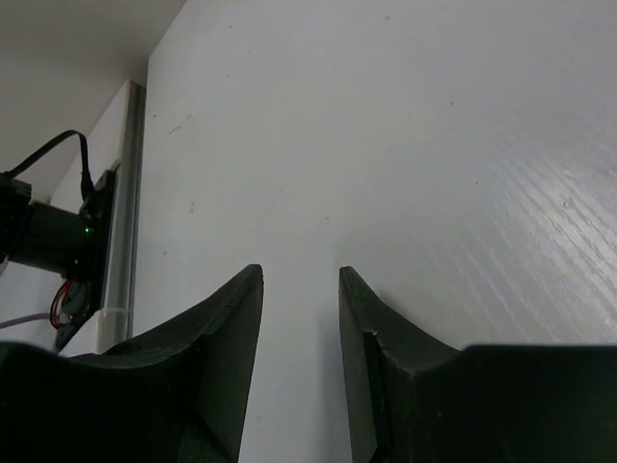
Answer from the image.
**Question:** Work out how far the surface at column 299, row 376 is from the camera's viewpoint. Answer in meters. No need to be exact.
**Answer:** 0.17m

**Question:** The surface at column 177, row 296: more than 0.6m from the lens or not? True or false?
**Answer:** false

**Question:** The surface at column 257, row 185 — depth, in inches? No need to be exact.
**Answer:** 10in

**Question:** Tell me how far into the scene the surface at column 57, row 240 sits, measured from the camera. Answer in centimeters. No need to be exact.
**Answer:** 39cm

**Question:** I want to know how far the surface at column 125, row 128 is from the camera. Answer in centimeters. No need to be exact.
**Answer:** 51cm

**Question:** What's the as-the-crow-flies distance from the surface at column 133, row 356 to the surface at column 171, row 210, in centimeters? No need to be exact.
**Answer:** 27cm

